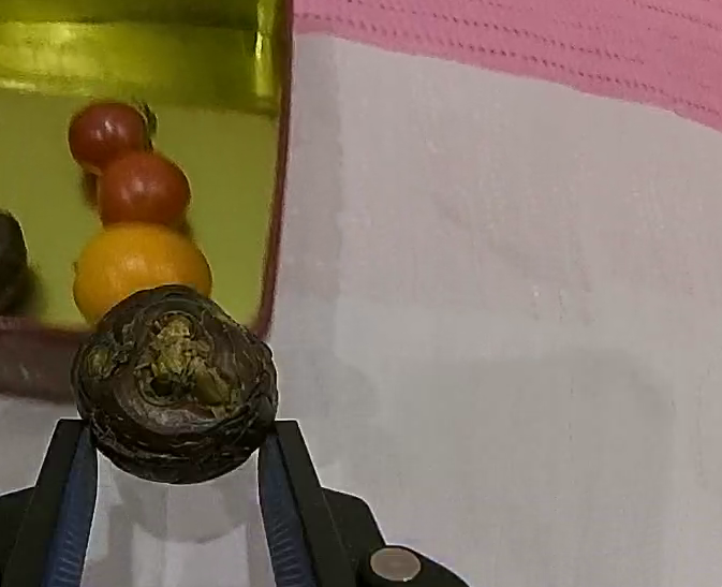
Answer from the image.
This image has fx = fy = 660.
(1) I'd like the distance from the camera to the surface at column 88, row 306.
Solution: The camera sees the surface at column 88, row 306 at a depth of 0.176 m.
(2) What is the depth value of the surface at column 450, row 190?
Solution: The surface at column 450, row 190 sits 0.256 m from the camera.
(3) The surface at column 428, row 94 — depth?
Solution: From the look of it, the surface at column 428, row 94 is 0.280 m from the camera.
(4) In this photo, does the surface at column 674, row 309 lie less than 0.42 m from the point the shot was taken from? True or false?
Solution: True
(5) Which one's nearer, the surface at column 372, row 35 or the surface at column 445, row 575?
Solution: Of the surface at column 372, row 35 and the surface at column 445, row 575, the lower depth value goes to the surface at column 445, row 575.
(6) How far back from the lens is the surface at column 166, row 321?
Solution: The camera is separated from the surface at column 166, row 321 by 0.113 m.
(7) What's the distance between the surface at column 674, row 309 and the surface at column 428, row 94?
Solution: The distance separating the surface at column 674, row 309 and the surface at column 428, row 94 is roughly 0.138 m.
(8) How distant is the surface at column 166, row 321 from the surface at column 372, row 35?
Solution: distance from the surface at column 372, row 35 to the surface at column 166, row 321 is roughly 0.221 m
